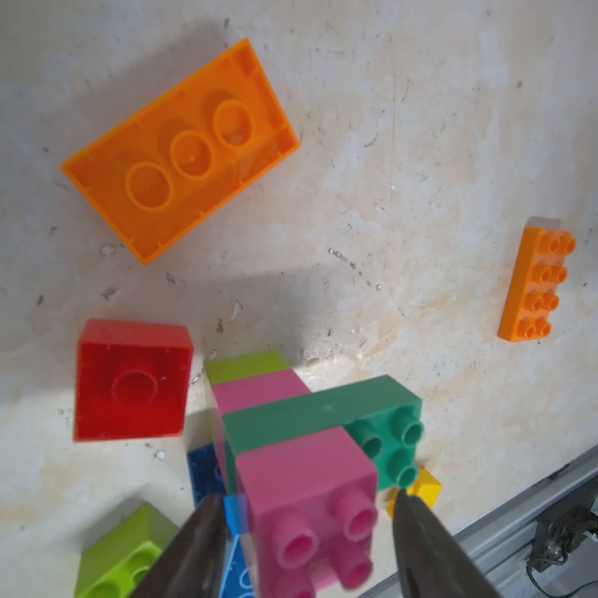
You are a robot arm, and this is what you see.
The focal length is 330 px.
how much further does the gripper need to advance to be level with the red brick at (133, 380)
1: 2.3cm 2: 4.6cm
1: 2.3cm

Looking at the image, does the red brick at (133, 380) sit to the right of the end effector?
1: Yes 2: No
2: No

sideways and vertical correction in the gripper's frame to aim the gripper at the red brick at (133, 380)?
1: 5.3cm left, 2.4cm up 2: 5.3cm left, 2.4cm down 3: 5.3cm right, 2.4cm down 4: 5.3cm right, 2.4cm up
1: 5.3cm left, 2.4cm up

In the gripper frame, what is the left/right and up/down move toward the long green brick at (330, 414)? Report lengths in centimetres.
0.8cm right, 1.8cm up

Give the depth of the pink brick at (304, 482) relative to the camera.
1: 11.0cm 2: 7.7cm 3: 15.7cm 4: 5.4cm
2: 7.7cm

